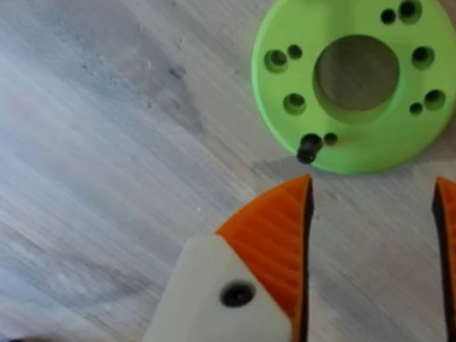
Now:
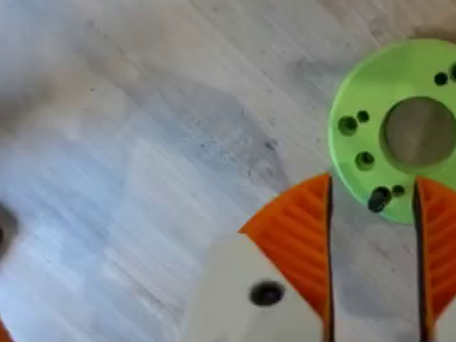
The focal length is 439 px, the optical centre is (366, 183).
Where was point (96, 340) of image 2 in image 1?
out of view
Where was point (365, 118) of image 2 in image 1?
[297, 54]
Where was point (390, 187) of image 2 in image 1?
[322, 135]
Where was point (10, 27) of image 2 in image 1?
out of view
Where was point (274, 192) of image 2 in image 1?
[182, 129]
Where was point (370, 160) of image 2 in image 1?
[299, 102]
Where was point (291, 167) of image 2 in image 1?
[202, 101]
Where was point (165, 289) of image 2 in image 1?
[44, 233]
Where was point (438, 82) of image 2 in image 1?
[385, 20]
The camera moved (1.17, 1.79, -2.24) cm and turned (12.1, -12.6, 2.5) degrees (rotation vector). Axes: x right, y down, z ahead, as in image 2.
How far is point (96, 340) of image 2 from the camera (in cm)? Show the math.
In image 1: out of view, so can't triangulate
Estimated depth ≈ 29.7 cm
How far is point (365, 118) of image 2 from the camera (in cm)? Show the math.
In image 1: (297, 54)
Lens distortion: small
Without the rotation = (297, 54) rotated by (-12.1, 12.6, -2.5) degrees = (392, 152)
Parallax in y = 152 − 118 = 34 px
Pixels from centre = 152 − 183 = -31 px
Depth = (focal length × move down − pixels from centre × move ahead) / parallax = (439 × 1.79 − (-31) × (-2.24)) / 34 = (785.81 − 69.44) / 34 = 716.37 / 34 = 21.1 cm
